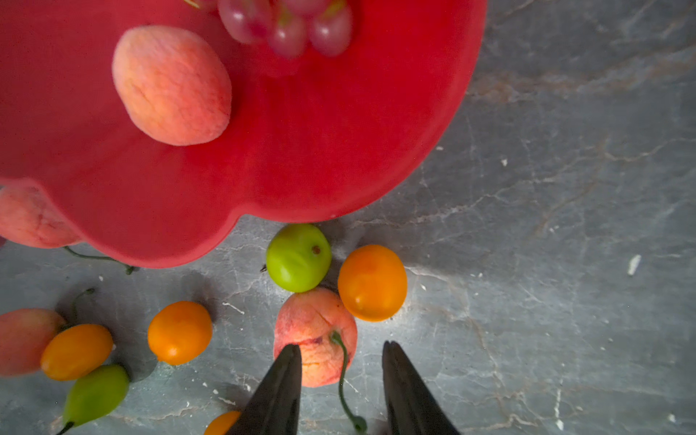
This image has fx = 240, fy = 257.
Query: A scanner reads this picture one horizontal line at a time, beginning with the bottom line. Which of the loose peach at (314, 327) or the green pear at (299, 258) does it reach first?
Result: the loose peach
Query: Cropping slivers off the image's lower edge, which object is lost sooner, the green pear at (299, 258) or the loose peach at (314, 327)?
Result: the loose peach
